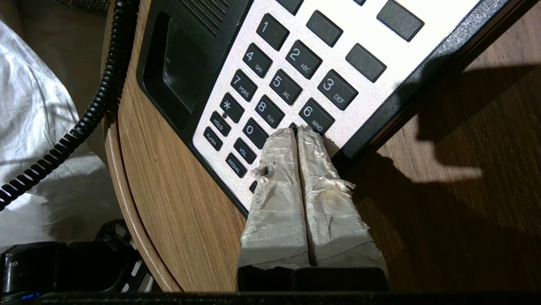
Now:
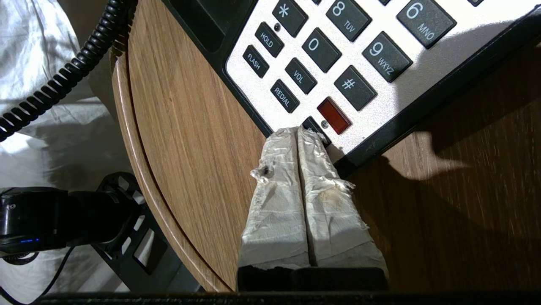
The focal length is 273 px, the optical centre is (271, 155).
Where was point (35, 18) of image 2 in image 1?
[38, 91]
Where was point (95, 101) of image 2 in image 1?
[92, 155]
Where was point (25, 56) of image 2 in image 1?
[28, 124]
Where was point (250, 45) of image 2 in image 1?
[207, 127]
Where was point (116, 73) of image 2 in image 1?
[108, 140]
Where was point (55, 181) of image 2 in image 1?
[54, 233]
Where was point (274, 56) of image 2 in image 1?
[225, 135]
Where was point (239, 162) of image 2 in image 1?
[214, 211]
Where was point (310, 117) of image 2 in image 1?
[254, 183]
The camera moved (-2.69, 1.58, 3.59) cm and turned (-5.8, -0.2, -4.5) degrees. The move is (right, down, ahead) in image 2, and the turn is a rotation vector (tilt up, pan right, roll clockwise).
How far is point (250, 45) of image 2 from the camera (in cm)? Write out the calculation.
Same point in image 1: (207, 127)
Lens distortion: small
Corrected for the turn = (207, 127) rotated by (5.8, 0.2, 4.5) degrees = (210, 94)
Disparity in y = 94 − 45 = 49 px
Pixels from centre = 94 − 155 = -61 px
Depth = (focal length × move down − pixels from centre × move ahead) ÷ disparity = (273 × 1.58 − (-61) × 3.59) ÷ 49 = (431.34 − (-218.99)) ÷ 49 = 650.33 ÷ 49 = 13.3 cm
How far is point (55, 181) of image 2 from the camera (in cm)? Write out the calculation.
Same point in image 1: (54, 233)
Lens distortion: small
Corrected for the turn = (54, 233) rotated by (5.8, 0.2, 4.5) degrees = (56, 187)
Disparity in y = 187 − 181 = 6 px, too small to triangulate
Estimated depth ≈ 47.5 cm
